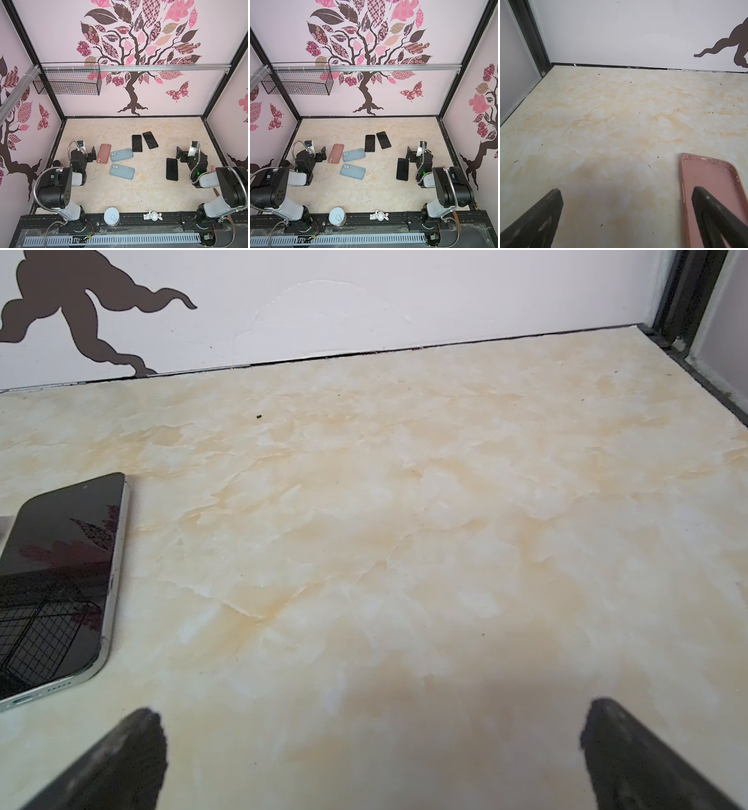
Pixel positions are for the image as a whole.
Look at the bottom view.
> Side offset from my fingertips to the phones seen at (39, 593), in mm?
182 millimeters left
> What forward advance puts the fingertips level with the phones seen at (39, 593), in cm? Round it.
13 centimeters
